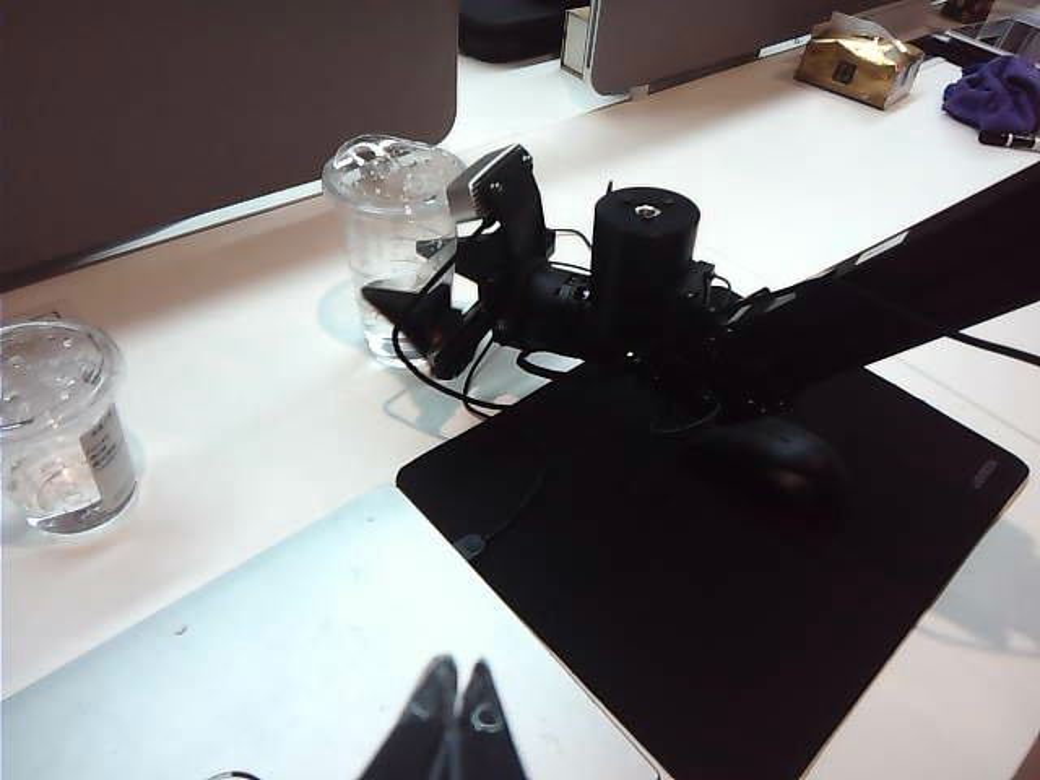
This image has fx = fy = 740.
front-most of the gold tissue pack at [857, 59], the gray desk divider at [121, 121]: the gray desk divider
